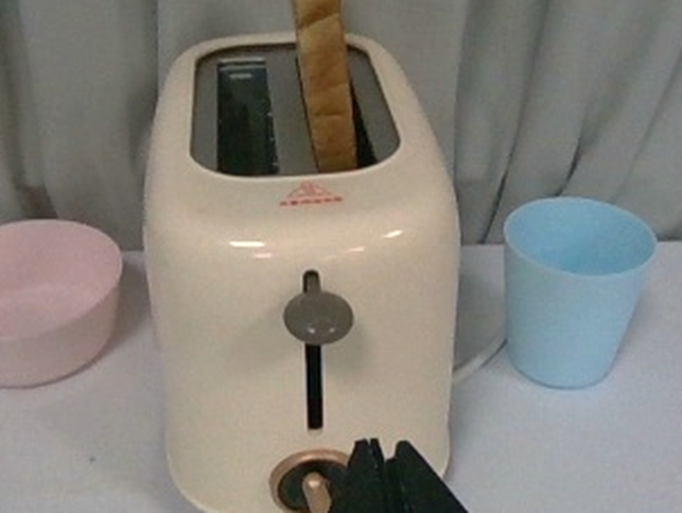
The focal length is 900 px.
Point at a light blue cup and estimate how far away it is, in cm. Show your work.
Pixel: (576, 251)
Opposite edges: (580, 200), (580, 387)
Apparent size = 387 - 200 = 187 px
Real size ≈ 10.1 cm
Distance from the camera = focal length × real size / apparent size = 900 × 10.1 / 187 = 48.6 cm
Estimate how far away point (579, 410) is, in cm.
47.2
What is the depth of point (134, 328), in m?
0.534
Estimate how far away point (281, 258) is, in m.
0.326
